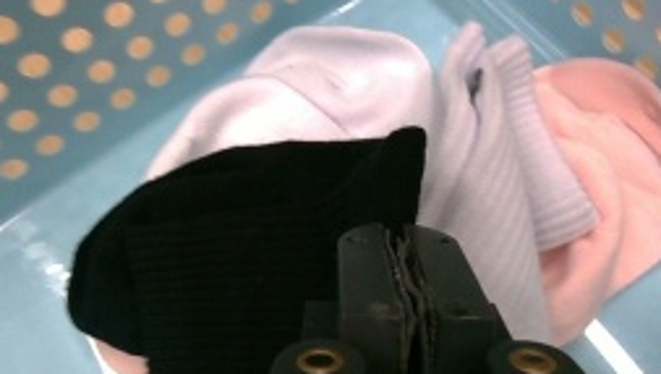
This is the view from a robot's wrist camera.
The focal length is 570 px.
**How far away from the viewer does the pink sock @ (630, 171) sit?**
Approx. 18.3 centimetres.

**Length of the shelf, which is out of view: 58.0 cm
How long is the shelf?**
The shelf is 58.0 cm long.

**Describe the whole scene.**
A light blue plastic basket with round holes in its sides holds several socks. A black ribbed sock lies on the left, with pale whitish ones behind it and pink fabric on the right. The dark jaws of a gripper reach in from the bottom edge.

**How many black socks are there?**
There is one black sock.

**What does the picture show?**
A dark gripper is over a light blue basket holding black, whitish and pink socks.

